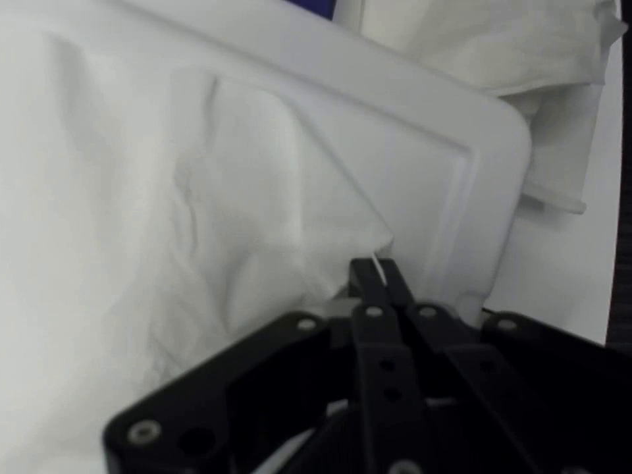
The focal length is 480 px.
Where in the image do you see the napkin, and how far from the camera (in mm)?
(253,185), 164 mm

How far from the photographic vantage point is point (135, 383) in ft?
0.502

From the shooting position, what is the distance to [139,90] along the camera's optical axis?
15.7 cm

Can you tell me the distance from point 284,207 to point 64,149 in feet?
0.242

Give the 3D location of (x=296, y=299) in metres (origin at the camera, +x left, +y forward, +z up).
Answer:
(0.007, 0.164, -0.021)

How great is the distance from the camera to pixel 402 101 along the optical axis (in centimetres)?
17.2

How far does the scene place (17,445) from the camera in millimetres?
152

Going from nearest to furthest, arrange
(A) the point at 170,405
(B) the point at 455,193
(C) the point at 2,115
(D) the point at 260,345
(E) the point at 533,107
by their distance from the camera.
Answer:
(A) the point at 170,405, (D) the point at 260,345, (C) the point at 2,115, (B) the point at 455,193, (E) the point at 533,107

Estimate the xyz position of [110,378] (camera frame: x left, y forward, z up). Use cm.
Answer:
(6.7, 15.3, -4.6)

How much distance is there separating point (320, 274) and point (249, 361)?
0.212 ft

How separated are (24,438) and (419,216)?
0.502 feet

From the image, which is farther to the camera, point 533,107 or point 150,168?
point 533,107

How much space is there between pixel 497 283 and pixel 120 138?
259 millimetres

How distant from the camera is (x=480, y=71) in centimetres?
25.3

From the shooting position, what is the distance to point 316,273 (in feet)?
0.542

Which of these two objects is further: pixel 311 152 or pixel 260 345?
pixel 311 152

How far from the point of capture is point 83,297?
154 mm

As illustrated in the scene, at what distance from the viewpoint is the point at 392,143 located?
0.173 meters
